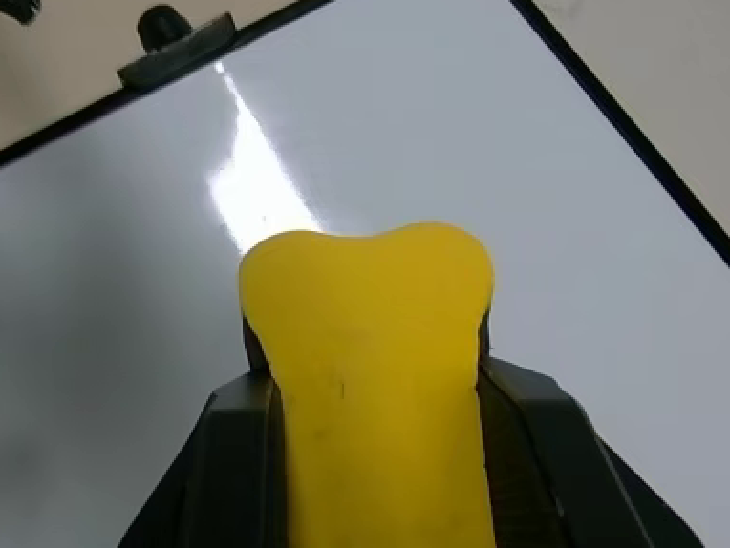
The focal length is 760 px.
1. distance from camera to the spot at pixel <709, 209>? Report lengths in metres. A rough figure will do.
It's roughly 0.19 metres from the lens.
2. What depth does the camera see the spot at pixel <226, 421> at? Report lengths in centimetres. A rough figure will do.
Maybe 8 centimetres.
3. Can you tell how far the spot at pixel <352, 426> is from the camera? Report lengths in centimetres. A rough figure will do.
That's 9 centimetres.
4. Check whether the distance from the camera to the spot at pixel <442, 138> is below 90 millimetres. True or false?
false
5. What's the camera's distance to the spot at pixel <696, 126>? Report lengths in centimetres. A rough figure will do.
It's 20 centimetres away.
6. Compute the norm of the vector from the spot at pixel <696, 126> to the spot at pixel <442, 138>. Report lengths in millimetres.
Estimated: 66 millimetres.
